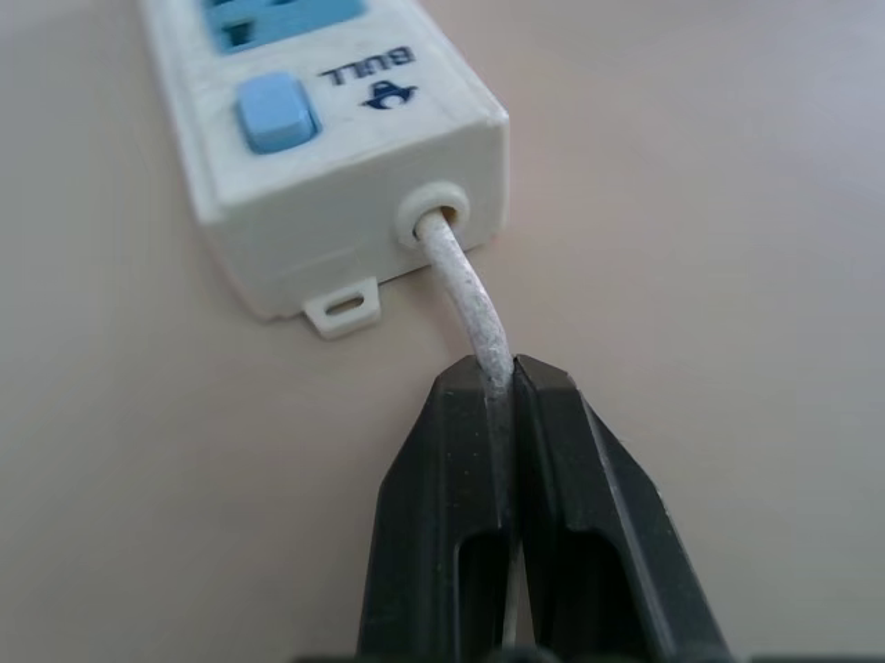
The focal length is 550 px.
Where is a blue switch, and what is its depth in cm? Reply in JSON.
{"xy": [273, 112], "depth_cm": 9.9}
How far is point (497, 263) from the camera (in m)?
0.12
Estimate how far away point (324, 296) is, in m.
0.11
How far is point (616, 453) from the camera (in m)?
0.07
